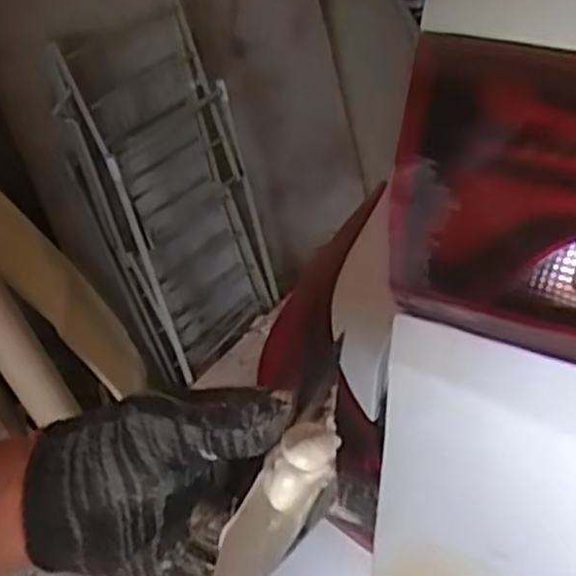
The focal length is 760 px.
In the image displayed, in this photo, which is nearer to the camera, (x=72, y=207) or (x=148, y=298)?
(x=72, y=207)

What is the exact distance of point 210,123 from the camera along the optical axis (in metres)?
1.25

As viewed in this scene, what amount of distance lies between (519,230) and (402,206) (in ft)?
0.17

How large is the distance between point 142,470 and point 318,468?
10.2 cm

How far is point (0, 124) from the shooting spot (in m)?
1.12

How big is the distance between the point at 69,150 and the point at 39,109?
7.9 cm

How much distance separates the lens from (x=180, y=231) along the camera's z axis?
1.44m

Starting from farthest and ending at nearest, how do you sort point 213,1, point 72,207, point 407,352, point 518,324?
point 72,207
point 213,1
point 407,352
point 518,324

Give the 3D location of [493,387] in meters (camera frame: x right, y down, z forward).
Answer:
(0.085, 0.041, 0.314)

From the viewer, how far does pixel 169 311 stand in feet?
4.99

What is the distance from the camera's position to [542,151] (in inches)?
11.05

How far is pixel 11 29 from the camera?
1.01 meters

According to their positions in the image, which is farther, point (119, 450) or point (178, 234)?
point (178, 234)

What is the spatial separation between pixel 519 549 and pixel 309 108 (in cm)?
112.6

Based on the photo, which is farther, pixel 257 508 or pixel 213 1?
pixel 213 1

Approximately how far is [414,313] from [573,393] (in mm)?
79

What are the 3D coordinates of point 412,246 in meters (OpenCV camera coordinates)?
(0.053, -0.018, 0.322)

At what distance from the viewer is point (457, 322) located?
32.6cm

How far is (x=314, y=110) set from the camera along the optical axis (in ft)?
4.40

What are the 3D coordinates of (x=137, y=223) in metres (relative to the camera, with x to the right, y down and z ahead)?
(-0.253, -0.109, 1.293)

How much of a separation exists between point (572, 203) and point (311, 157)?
46.77 inches

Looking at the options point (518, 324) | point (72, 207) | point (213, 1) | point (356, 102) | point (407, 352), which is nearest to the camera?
point (518, 324)

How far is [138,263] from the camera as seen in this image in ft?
4.43
